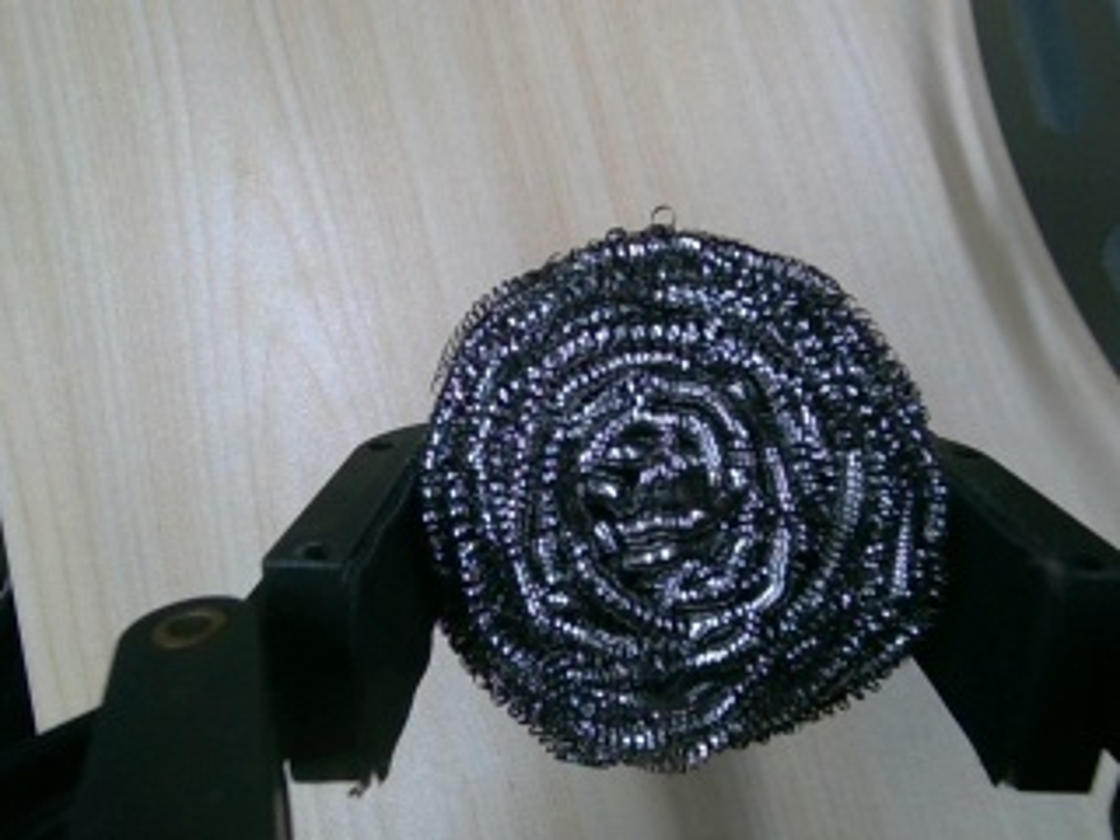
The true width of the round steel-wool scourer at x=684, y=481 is 1.8in.
